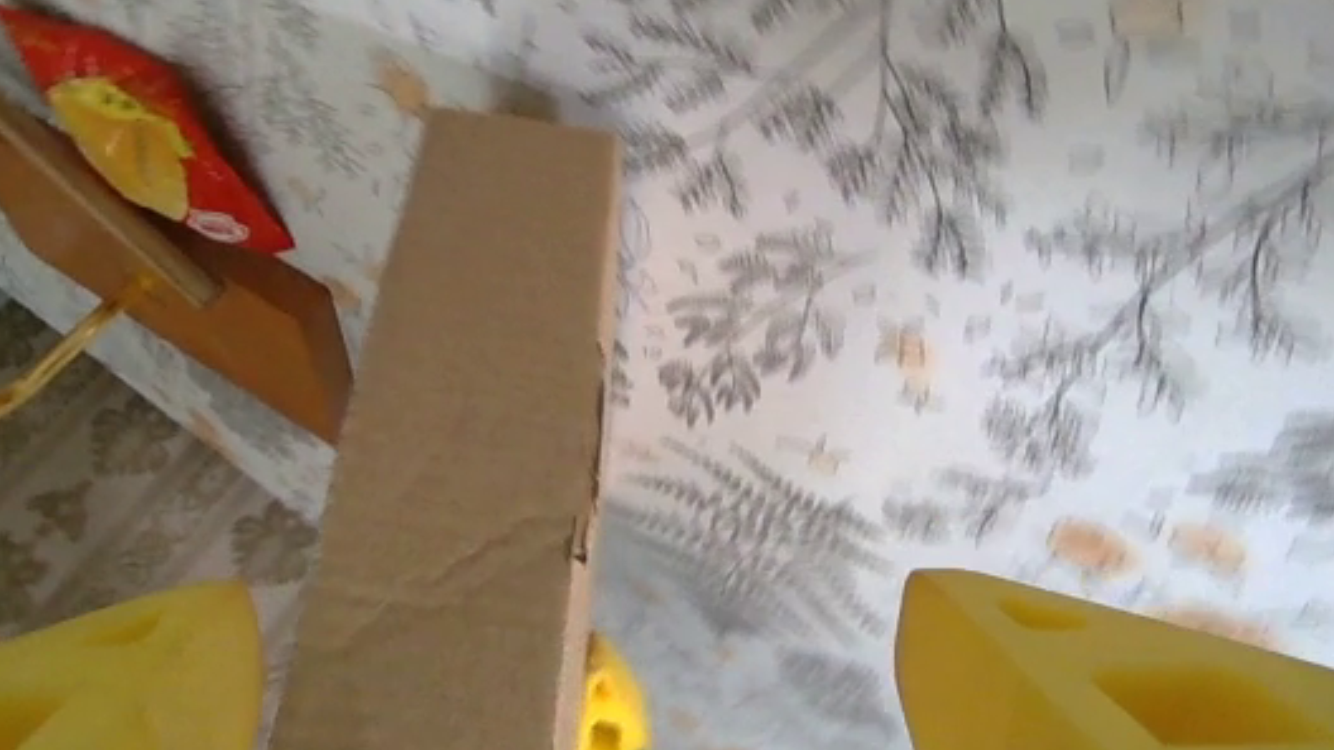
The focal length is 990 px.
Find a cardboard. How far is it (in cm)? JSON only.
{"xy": [423, 738], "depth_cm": 13.7}
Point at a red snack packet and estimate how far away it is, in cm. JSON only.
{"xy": [120, 102], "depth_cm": 33.2}
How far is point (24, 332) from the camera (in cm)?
79.2
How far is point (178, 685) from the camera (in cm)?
7.5
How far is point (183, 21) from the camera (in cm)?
28.9
